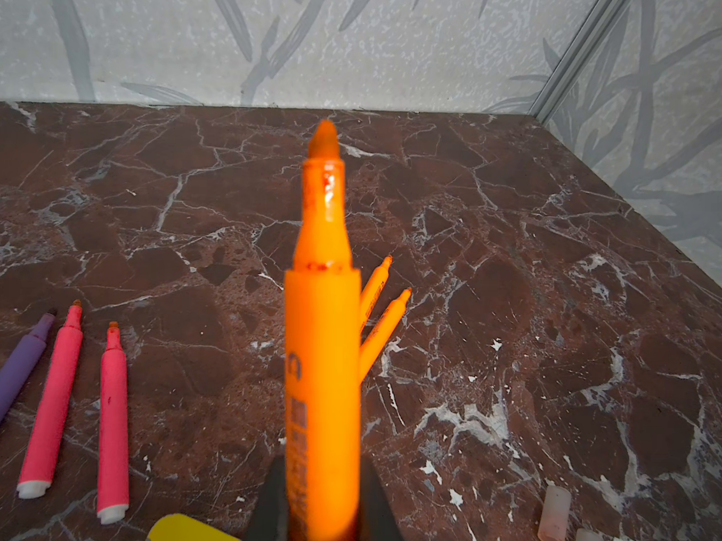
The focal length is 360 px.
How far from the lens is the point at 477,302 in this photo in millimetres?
385

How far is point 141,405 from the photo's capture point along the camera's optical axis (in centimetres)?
22.9

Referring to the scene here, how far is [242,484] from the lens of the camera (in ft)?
0.726

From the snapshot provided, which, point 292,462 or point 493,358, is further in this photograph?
point 493,358

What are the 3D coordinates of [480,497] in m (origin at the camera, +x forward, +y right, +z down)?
(0.265, 0.084, 0.152)

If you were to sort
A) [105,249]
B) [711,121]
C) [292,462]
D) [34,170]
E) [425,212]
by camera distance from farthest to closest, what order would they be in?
[711,121] > [425,212] > [34,170] > [105,249] > [292,462]

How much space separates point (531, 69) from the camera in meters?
0.719

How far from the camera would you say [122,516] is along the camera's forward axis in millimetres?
191

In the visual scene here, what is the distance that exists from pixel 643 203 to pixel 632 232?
15.2 centimetres

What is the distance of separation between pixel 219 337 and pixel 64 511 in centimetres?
13.0

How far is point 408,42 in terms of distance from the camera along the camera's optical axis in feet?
1.883

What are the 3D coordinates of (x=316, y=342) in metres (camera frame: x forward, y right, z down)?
(0.064, -0.008, 0.012)

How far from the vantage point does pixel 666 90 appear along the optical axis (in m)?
0.629

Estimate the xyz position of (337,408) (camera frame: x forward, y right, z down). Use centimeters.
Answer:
(6.5, -0.5, 2.4)

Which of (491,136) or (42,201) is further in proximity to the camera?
(491,136)

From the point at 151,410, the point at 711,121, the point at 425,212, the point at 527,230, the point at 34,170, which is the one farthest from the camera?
the point at 711,121

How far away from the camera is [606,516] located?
28.6cm

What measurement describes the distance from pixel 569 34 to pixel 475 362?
26.02 inches

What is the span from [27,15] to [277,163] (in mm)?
302

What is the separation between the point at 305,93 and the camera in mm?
554

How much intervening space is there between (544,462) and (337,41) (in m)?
0.537

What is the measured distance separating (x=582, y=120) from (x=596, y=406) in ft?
1.931

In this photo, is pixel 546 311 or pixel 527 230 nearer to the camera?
pixel 546 311
